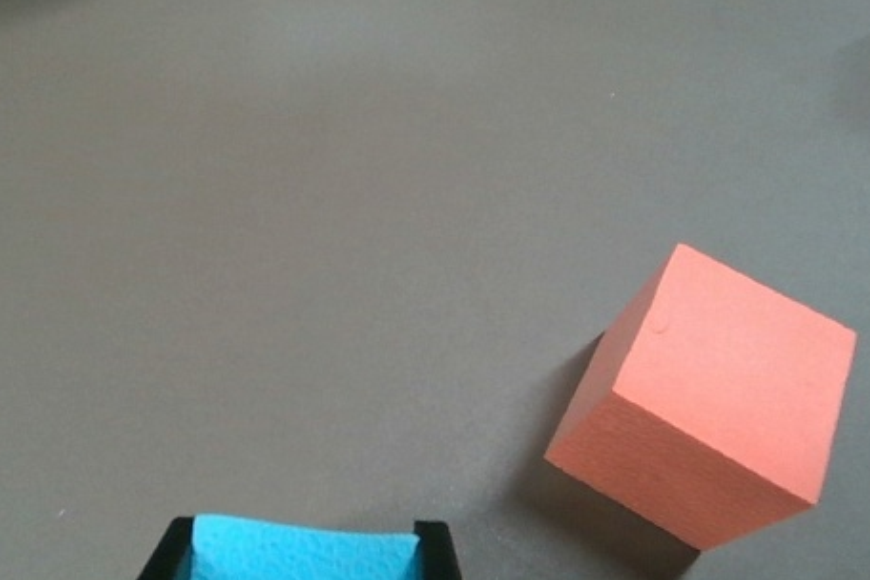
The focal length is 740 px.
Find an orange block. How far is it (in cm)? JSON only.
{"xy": [706, 397], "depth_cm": 20.5}
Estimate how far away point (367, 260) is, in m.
0.289
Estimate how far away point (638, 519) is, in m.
0.247
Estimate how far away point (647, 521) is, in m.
0.247
